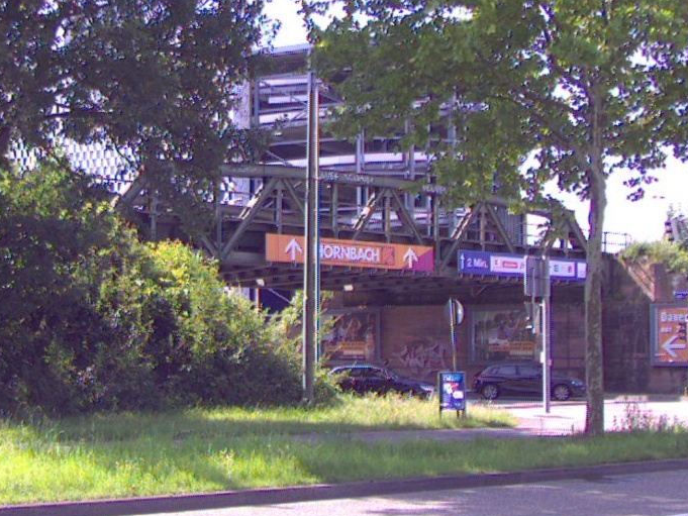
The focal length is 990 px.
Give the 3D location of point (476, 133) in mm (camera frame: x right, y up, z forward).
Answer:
(2464, 2314, 20854)

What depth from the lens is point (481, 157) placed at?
2245 centimetres

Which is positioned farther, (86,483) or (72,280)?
(72,280)

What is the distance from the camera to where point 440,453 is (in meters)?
14.4

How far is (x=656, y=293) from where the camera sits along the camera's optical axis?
5210 cm

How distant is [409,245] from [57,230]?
23767 millimetres

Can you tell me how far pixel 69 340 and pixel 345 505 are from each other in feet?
52.6

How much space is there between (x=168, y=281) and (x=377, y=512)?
57.9 ft

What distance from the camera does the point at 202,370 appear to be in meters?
25.8

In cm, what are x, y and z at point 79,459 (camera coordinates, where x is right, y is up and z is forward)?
(-294, -217, 1075)

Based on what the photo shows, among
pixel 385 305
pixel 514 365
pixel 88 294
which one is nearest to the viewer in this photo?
pixel 88 294

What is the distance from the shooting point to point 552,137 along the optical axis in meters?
21.8

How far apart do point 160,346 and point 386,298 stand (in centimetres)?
2974

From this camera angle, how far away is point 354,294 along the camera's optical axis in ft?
184

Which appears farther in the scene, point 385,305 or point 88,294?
point 385,305

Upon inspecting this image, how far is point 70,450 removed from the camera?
11204 millimetres

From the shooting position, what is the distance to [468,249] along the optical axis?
46.3 meters

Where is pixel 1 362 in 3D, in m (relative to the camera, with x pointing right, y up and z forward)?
(-8.09, -2.35, 22.63)

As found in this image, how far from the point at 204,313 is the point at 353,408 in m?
4.68

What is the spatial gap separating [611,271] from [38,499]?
46.7 m

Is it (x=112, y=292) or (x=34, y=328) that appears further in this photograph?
(x=112, y=292)

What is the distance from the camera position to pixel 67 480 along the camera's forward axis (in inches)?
400

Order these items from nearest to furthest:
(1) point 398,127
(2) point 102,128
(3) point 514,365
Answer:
(1) point 398,127 → (2) point 102,128 → (3) point 514,365
